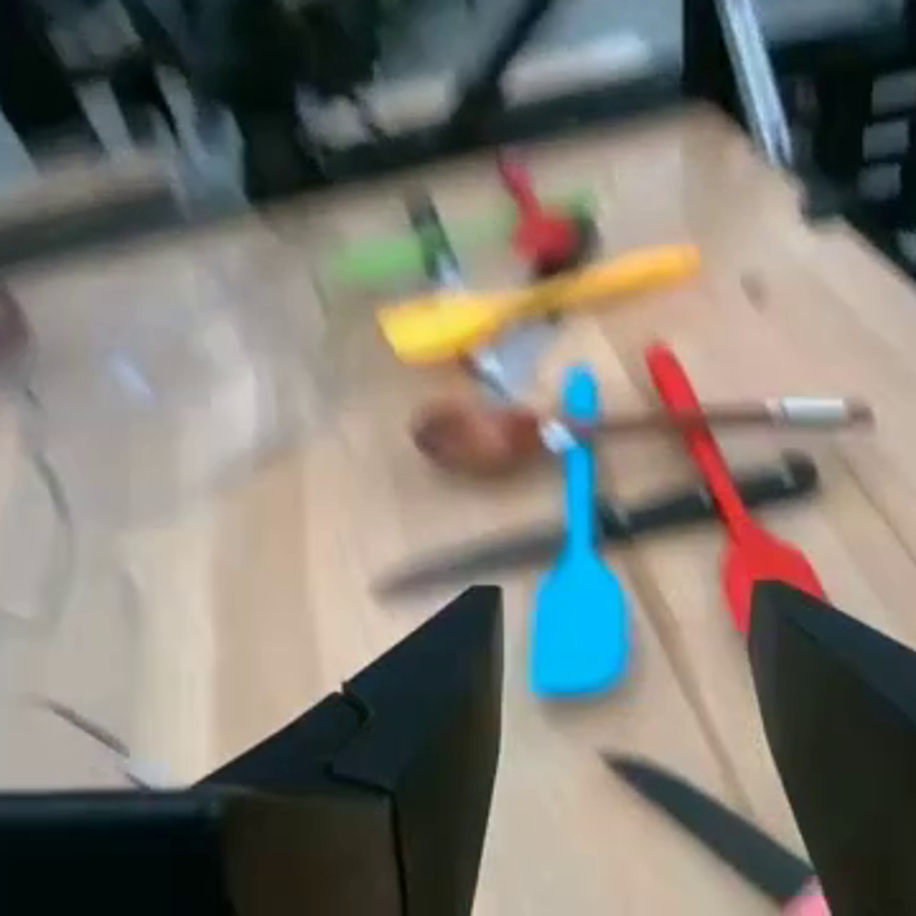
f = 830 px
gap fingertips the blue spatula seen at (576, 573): 0.245 m
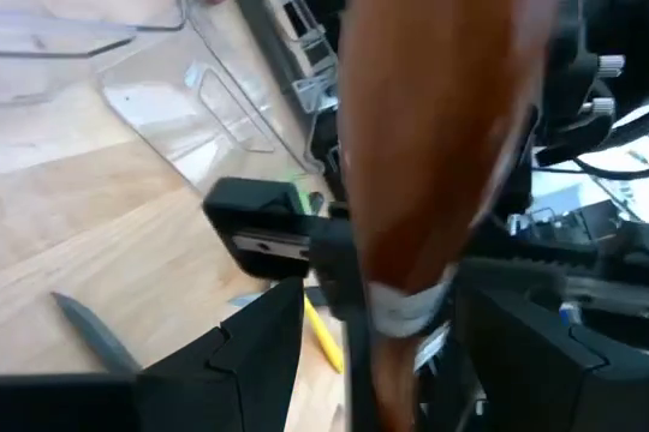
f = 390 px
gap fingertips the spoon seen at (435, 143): 0.058 m
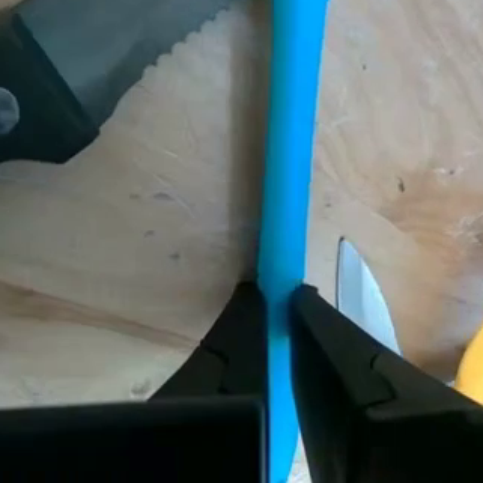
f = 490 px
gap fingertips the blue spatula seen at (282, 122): 0.041 m
